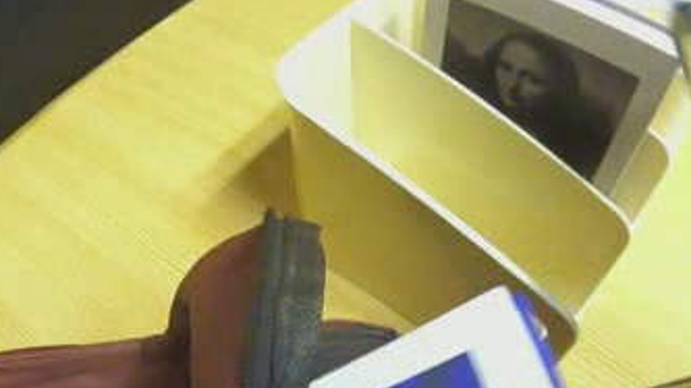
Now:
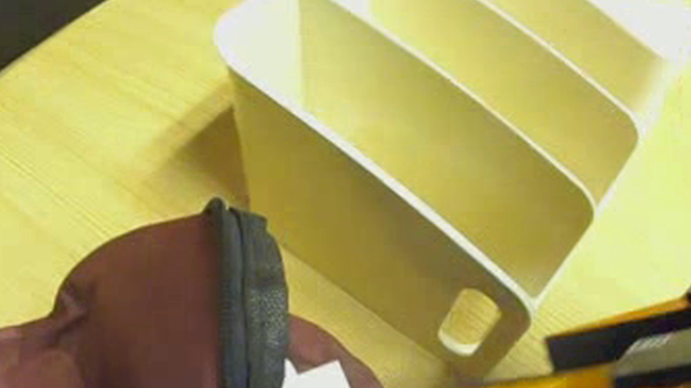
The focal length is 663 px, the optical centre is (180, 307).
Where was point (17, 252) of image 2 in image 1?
[79, 279]
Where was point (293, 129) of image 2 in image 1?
[346, 160]
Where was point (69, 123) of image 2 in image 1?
[124, 152]
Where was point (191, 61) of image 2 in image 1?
[239, 90]
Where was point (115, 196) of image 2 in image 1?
[172, 224]
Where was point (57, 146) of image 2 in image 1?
[113, 174]
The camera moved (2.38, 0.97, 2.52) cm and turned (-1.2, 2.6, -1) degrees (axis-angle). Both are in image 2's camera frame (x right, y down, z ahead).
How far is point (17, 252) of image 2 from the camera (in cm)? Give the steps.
Match in image 1: (79, 279)
Lens distortion: too large to triangulate
Depth ~ 52.1 cm
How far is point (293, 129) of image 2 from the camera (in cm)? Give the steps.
Match in image 1: (346, 160)
Lens distortion: too large to triangulate
Depth ~ 35.2 cm
